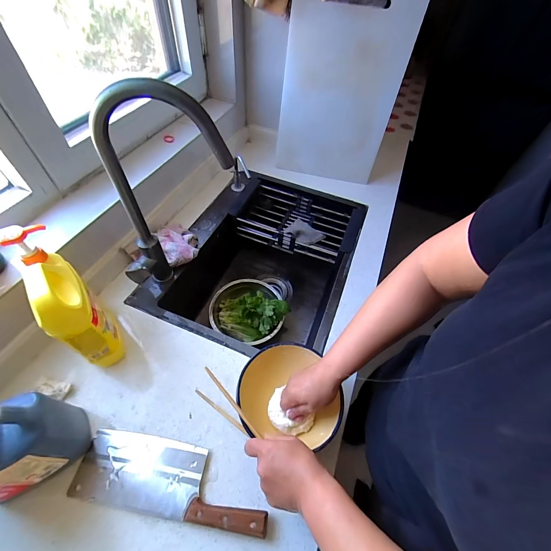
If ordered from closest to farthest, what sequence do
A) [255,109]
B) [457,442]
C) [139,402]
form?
[457,442] < [139,402] < [255,109]

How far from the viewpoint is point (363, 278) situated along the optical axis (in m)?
0.690

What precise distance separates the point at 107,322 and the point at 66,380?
0.132 meters

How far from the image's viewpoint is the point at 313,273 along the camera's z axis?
109.6 centimetres

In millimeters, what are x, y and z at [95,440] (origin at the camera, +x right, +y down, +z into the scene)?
(-294, 269, 450)

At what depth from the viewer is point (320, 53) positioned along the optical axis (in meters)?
0.672

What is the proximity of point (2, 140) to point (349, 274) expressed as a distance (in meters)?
0.733

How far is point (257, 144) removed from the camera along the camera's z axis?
968mm

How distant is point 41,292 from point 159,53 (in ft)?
2.966

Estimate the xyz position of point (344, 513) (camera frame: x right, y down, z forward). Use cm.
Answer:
(7.5, 25.6, 29.7)

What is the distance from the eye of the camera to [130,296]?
2.036ft

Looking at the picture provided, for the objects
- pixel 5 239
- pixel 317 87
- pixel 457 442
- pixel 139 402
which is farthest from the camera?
pixel 317 87

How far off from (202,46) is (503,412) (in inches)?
37.35

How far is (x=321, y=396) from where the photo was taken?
15.91 inches

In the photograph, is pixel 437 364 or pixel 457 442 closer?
pixel 457 442

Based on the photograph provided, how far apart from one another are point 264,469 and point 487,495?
0.859ft

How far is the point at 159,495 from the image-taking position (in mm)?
410

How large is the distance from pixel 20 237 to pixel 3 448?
10.56 inches

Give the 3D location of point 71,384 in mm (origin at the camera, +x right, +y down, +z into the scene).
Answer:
(-372, 198, 502)

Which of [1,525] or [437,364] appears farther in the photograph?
[1,525]

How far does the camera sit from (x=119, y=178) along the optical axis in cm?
43.8

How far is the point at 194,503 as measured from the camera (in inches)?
15.60
